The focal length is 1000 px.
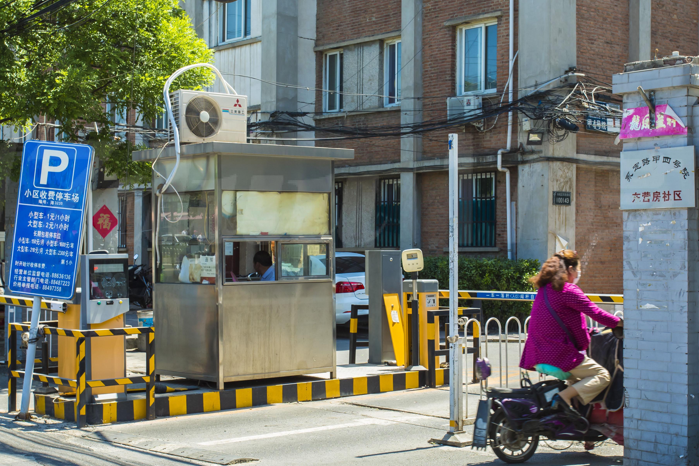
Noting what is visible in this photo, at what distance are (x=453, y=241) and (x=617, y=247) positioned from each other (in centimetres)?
1410

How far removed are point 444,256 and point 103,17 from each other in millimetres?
9938

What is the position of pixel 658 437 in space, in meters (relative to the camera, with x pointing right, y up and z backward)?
(2.40, -1.59, -7.84)

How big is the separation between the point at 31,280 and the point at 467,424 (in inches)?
195

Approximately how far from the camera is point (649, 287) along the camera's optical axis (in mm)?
7961

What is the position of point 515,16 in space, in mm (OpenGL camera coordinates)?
(3625, 4726, -22010)

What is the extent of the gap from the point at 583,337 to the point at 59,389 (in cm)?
595

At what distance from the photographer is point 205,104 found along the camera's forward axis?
38.8 feet

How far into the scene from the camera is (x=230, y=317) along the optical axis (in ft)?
38.1

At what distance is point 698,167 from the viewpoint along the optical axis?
25.6 feet

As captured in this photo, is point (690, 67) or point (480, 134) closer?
point (690, 67)

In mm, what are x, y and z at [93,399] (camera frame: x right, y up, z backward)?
(-2739, -1785, -10619)

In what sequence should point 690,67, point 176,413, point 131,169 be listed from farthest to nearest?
1. point 131,169
2. point 176,413
3. point 690,67

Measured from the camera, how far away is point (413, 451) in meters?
9.14

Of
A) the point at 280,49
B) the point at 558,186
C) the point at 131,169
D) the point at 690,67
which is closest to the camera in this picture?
the point at 690,67

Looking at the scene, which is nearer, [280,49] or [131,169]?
[131,169]

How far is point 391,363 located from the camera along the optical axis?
14.3 m

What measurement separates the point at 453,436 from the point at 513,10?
1446 centimetres

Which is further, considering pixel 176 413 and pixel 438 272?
pixel 438 272

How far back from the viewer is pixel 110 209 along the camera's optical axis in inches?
857

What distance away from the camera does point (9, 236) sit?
2067 centimetres

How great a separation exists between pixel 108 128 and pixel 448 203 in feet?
21.7

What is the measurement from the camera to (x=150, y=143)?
2518 centimetres
